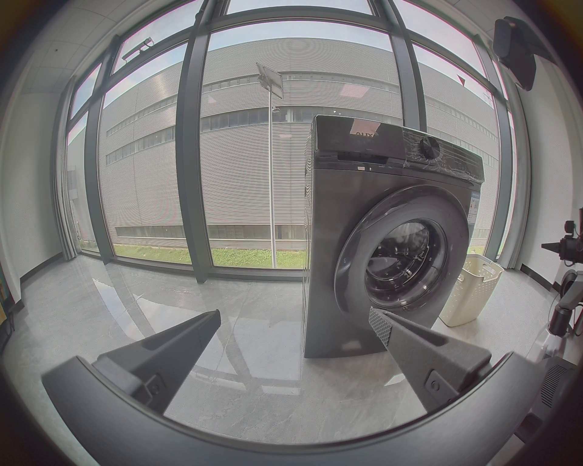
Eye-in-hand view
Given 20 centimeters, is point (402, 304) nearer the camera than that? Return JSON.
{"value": false}
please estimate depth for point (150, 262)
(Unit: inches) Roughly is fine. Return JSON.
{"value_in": 47}
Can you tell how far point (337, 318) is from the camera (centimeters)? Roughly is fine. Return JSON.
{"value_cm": 46}
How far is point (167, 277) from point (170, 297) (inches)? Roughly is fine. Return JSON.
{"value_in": 12}
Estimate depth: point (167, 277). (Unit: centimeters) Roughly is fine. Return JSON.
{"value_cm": 107}
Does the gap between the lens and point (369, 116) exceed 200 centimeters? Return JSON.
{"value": false}
